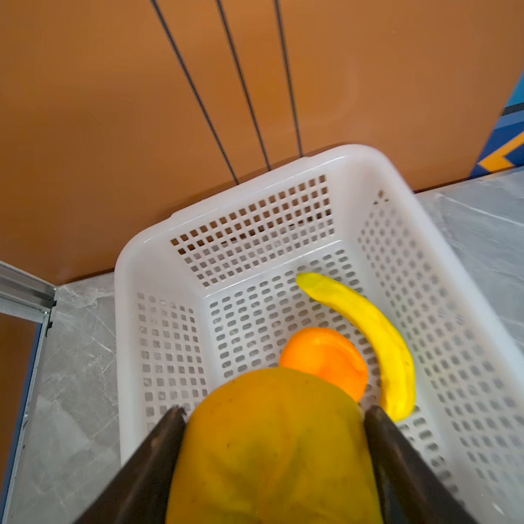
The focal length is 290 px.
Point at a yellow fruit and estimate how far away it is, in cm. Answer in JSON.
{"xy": [273, 463], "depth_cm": 7.7}
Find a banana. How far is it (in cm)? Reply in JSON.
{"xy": [319, 286], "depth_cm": 30.1}
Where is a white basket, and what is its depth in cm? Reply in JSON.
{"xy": [212, 310], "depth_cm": 34.2}
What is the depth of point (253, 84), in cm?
23.2
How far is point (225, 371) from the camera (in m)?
0.311
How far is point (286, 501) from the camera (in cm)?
7.2
